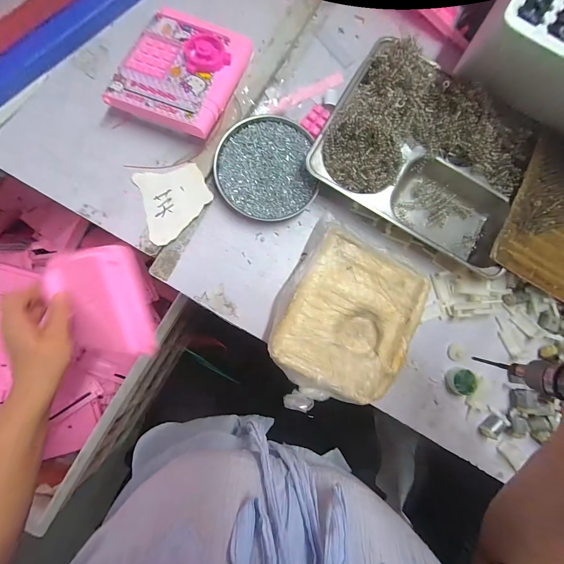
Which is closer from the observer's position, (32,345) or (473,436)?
(32,345)

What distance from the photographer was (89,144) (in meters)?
0.384

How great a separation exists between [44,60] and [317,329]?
498mm

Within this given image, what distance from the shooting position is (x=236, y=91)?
0.392 meters

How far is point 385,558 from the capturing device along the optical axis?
22.9cm

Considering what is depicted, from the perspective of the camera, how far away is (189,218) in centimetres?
37.9

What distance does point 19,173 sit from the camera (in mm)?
374

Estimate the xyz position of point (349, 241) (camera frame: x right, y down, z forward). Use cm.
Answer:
(8.5, -5.1, 37.0)

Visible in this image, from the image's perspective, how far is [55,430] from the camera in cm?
68.2

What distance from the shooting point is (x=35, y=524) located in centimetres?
55.4

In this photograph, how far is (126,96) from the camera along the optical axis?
345mm

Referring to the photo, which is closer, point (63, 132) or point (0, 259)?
point (63, 132)

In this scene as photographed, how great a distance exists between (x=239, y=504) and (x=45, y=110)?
512 millimetres

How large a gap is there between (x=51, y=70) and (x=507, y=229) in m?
0.620

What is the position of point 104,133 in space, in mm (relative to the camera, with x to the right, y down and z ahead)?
(-236, -197, 388)

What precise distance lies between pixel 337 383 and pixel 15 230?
1032mm

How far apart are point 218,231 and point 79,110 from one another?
24.4 cm

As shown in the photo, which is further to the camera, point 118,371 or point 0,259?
point 0,259

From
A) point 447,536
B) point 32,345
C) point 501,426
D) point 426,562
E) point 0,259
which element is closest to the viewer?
point 426,562

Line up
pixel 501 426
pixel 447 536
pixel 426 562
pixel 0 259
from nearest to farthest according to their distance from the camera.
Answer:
pixel 426 562, pixel 501 426, pixel 447 536, pixel 0 259

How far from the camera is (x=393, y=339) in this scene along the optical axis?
1.172 ft

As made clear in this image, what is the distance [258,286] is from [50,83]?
386 mm

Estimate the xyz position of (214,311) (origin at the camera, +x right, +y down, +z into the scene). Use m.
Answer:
(-0.087, 0.038, 0.378)
